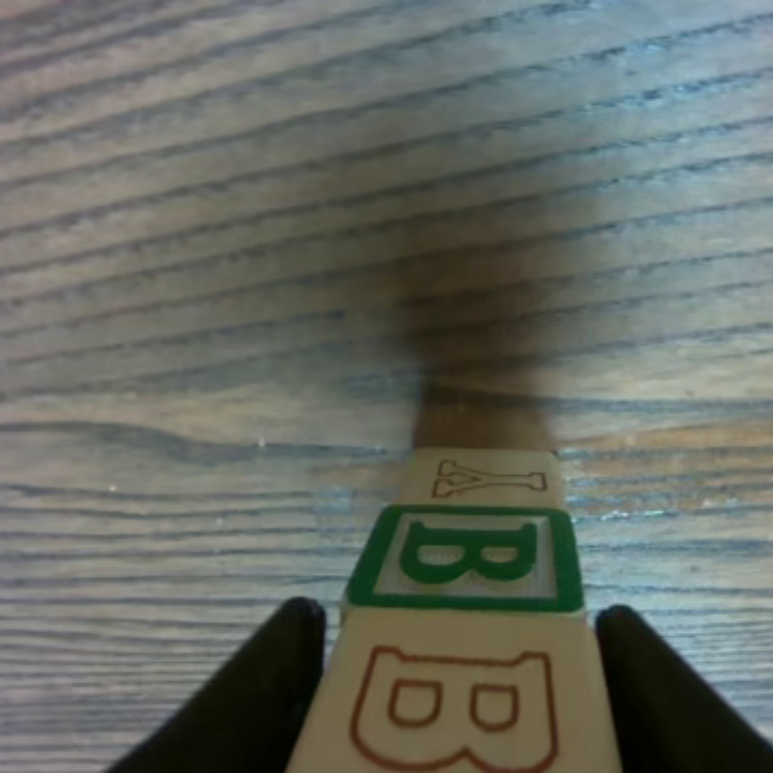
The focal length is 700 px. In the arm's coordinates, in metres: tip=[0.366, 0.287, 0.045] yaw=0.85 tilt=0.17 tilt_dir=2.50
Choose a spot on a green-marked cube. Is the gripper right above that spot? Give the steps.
Green-marked cube: pixel (449, 557)
Spot straight below the gripper: (483, 492)
Error right in the picture ≈ -0.004 m
Error up in the picture ≈ 0.009 m (as if seen from straight overhead; perspective puts the point's pixel below the landing spot)
Picture right, in the arm's axes = (cos(yaw), sin(yaw)) = (cos(0.85), sin(0.85)) = (0.660, 0.751)
Picture up, in the arm's axes = (-sin(yaw), cos(yaw)) = (-0.751, 0.660)
Move = error right × picture right + error up × picture up = -0.004 × (0.660, 0.751) + 0.009 × (-0.751, 0.660) = (-0.009, 0.003) m
Target = tip + move = (0.366, 0.287) + (-0.009, 0.003) = (0.357, 0.290) m
Distance to move = √((-0.009)² + 0.003²) = 0.009 m
Lined up (within 0.02 m)? 0.009 < 0.02, so yes
